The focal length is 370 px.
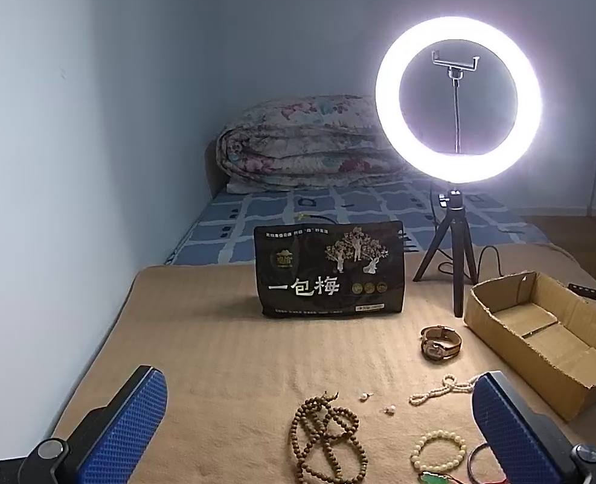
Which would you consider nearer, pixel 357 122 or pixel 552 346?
pixel 552 346

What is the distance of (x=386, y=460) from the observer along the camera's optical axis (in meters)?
0.335

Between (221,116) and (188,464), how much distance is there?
55.54 inches

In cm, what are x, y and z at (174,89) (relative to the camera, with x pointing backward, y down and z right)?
(-95.7, -43.5, -35.3)

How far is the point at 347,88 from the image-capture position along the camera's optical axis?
1.619 meters

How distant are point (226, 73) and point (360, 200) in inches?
36.47

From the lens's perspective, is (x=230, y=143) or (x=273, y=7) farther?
(x=273, y=7)

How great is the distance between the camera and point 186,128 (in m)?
1.071

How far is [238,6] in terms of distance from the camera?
1458 millimetres

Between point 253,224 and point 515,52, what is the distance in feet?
2.631

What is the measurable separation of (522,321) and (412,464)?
325 millimetres

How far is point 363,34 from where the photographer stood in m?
1.512

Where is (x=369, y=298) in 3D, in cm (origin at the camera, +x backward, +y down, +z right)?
(-58.0, 8.9, 11.3)

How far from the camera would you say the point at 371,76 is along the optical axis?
1.599 metres

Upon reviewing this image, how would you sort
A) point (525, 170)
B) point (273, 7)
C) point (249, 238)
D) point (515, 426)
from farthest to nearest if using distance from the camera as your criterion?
point (525, 170)
point (273, 7)
point (249, 238)
point (515, 426)

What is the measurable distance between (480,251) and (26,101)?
2.956ft

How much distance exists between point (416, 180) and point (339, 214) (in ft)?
1.701

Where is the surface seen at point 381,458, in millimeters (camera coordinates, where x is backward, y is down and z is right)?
(-338, 228, 87)

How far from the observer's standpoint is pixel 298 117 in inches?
48.96

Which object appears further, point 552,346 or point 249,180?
point 249,180

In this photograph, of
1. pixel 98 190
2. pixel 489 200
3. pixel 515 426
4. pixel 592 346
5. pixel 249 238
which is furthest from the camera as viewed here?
pixel 489 200

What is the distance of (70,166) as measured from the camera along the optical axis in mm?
507

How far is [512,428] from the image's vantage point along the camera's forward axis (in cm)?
7.6
